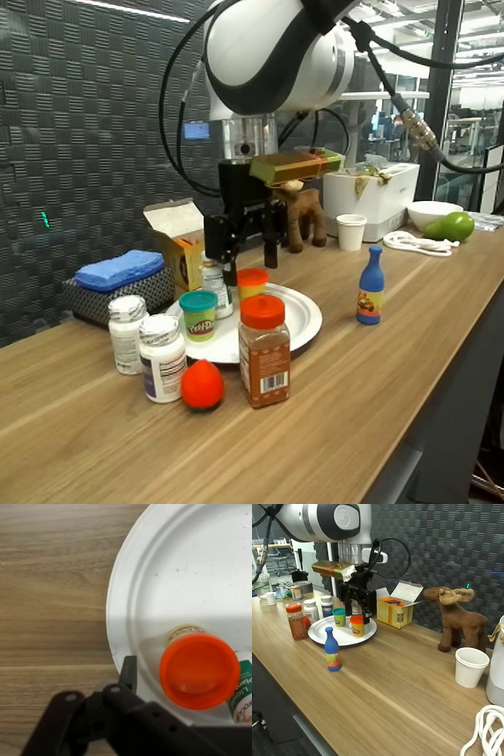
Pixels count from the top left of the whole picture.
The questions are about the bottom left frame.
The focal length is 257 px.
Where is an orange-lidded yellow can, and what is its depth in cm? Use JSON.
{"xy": [198, 672], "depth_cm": 16.3}
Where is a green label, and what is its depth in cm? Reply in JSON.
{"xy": [251, 689], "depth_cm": 15.9}
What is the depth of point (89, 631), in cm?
20.9
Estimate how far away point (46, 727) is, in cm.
9.2
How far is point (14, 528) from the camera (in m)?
0.186
